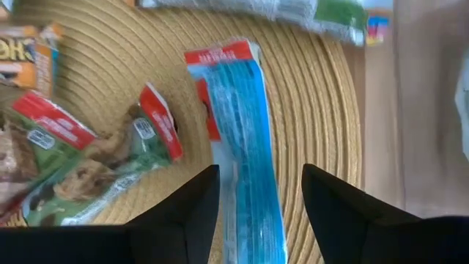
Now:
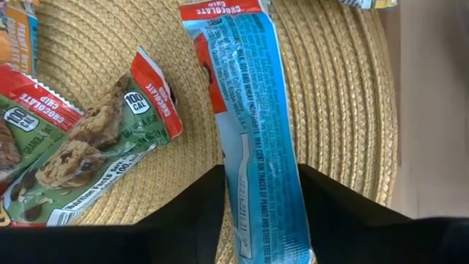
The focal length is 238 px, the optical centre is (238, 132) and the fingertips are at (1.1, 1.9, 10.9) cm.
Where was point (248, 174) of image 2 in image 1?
[237, 195]
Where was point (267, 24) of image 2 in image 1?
[256, 71]
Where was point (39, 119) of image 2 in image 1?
[56, 138]
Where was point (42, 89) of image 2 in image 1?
[60, 112]
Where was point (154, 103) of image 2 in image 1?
[159, 130]
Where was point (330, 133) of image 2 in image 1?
[306, 159]
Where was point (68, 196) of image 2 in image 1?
[79, 206]
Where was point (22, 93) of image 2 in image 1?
[42, 116]
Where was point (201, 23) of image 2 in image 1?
[203, 69]
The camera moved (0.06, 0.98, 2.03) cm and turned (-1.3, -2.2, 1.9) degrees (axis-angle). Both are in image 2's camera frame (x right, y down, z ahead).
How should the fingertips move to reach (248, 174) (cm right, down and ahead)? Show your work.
In image 1: (237, 195)
Lens distortion: small
Corrected for the turn = (237, 195) rotated by (1.3, 2.2, -1.9) degrees = (248, 189)
Disparity in y = 189 − 174 = 15 px
Pixels from centre = 189 − 132 = 57 px
Depth = (focal length × move down − pixels from centre × move ahead) ÷ disparity = (238 × 0.98 − 57 × 2.03) ÷ 15 = (233.24 − 115.71) ÷ 15 = 117.53 ÷ 15 = 7.8 cm
Right of the camera = (x − centre x) × depth ÷ focal length = (248 − 238) × 7.8 ÷ 238 = 0.3 cm
Down from the camera = (y − centre y) × depth ÷ focal length = (174 − 132) × 7.8 ÷ 238 = 1.4 cm
From the fingertips = (right, down, depth) − fingertips = (0.3, 1.4, 7.8) − (1.1, 1.9, 10.9) = (-0.8, -0.5, -3.1) cm
If I closed now, would that point be between the fingertips? maybe
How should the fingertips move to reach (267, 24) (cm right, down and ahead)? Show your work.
In image 1: (256, 71)
Lens distortion: small
Corrected for the turn = (256, 71) rotated by (1.3, 2.2, -1.9) degrees = (263, 64)
Disparity in y = 64 − 24 = 40 px
Pixels from centre = 64 − 132 = -68 px
Depth = (focal length × move down − pixels from centre × move ahead) ÷ disparity = (238 × 0.98 − (-68) × 2.03) ÷ 40 = (233.24 − (-138.04)) ÷ 40 = 371.28 ÷ 40 = 9.3 cm
Right of the camera = (x − centre x) × depth ÷ focal length = (267 − 238) × 9.3 ÷ 238 = 1.1 cm
Down from the camera = (y − centre y) × depth ÷ focal length = (24 − 132) × 9.3 ÷ 238 = -4.2 cm
From the fingertips = (right, down, depth) − fingertips = (1.1, -4.2, 9.3) − (1.1, 1.9, 10.9) = (0.0, -6.1, -1.6) cm
If I closed now, would that point be between the fingertips? no
